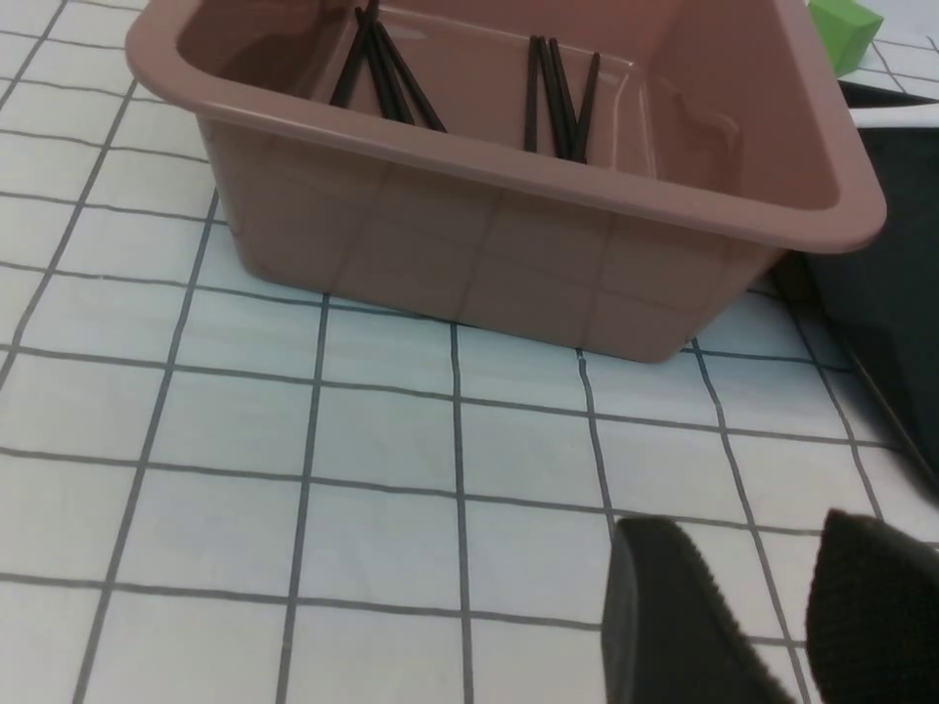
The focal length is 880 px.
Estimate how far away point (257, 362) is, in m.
0.283
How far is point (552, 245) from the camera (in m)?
0.264
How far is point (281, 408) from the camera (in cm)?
27.2
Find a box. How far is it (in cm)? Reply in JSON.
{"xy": [462, 244], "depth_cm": 27.1}
